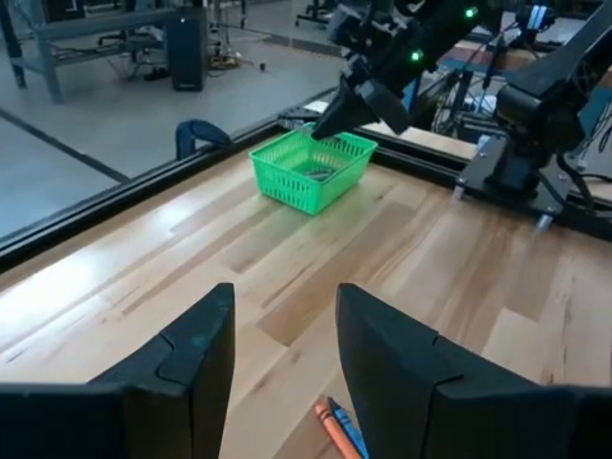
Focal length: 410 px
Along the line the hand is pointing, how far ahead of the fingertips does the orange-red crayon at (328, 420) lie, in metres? The orange-red crayon at (328, 420): 0.137 m.
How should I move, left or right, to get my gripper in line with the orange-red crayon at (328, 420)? Right.
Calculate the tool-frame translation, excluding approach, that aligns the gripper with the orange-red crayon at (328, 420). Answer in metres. The gripper should go 0.044 m to the right and 0.173 m down.
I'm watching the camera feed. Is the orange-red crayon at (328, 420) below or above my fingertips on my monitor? The orange-red crayon at (328, 420) appears below the fingertips in the photo.
